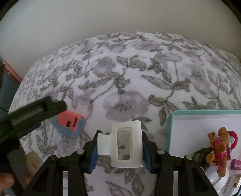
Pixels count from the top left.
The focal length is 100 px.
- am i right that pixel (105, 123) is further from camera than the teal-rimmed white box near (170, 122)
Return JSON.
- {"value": true}
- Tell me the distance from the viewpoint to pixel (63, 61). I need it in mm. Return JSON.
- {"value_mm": 311}
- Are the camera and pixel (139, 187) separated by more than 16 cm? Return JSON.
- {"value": false}
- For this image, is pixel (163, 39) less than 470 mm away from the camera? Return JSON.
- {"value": true}
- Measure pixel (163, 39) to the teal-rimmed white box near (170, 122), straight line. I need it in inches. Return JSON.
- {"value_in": 10.3}
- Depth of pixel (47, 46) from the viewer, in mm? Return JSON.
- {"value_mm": 429}
